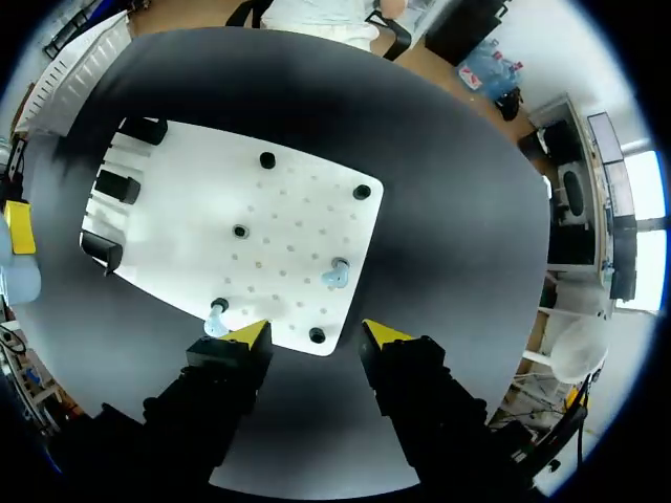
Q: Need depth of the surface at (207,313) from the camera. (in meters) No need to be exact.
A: Maybe 0.16 m.
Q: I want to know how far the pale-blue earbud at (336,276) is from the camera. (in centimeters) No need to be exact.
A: It's roughly 17 cm from the lens.
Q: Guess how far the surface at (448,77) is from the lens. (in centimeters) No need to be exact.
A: Approximately 112 cm.
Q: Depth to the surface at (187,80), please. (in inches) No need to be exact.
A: Roughly 6 in from the viewpoint.
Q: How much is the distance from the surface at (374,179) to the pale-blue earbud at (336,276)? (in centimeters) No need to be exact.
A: It comes to 9 cm.
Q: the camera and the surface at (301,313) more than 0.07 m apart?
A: yep
